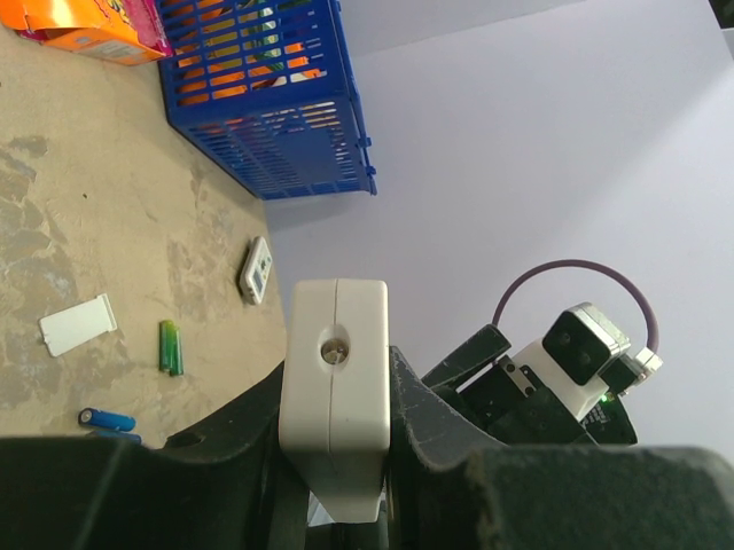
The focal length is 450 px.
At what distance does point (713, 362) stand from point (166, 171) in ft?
2.918

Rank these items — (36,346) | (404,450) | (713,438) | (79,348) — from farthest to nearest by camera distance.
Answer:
(713,438) > (79,348) > (36,346) > (404,450)

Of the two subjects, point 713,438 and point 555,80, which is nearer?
point 713,438

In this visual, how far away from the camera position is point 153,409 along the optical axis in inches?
13.61

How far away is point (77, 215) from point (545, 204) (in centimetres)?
73.6

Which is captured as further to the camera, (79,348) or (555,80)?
(555,80)

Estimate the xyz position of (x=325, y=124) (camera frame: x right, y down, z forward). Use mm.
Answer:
(-57, -180, 519)

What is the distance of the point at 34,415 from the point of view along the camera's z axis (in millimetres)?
238

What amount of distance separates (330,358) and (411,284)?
2.451 ft

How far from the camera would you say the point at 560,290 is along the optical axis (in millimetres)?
798

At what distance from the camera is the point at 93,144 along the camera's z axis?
34.0cm

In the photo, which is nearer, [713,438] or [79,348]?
[79,348]

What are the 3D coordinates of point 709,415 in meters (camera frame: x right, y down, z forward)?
(0.570, 0.233, 0.751)

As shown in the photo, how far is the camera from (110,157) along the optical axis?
359mm

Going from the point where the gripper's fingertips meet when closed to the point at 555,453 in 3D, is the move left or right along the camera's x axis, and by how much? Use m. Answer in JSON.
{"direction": "right", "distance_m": 0.022}

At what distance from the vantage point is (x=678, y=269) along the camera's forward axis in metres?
0.781

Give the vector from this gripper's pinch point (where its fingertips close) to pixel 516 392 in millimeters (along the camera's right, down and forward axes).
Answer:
(107, 55, 161)

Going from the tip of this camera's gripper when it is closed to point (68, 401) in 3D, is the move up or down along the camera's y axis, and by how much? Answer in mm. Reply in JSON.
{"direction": "down", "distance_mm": 49}

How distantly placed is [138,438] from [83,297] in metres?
0.103

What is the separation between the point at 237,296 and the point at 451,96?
1.860 feet

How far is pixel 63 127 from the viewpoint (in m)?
0.310

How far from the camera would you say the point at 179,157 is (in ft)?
1.616

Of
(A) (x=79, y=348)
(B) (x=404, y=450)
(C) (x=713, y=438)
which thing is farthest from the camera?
(C) (x=713, y=438)

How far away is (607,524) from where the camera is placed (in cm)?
2.9

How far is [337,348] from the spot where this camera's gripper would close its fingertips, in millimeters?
65

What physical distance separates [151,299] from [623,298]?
74.9 centimetres

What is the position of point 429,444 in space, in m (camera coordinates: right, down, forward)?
(0.009, 0.026, 0.070)
